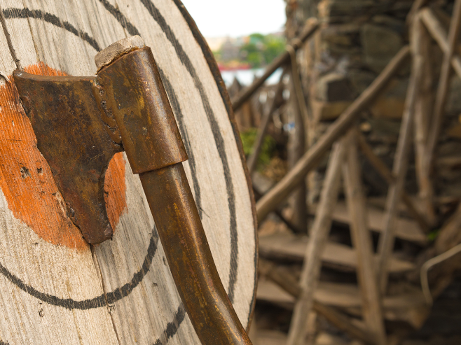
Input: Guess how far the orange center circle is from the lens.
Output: about 666 millimetres
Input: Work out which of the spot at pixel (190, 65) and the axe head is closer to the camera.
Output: the axe head
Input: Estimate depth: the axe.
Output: about 622 millimetres
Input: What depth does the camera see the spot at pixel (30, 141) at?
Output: about 666 millimetres
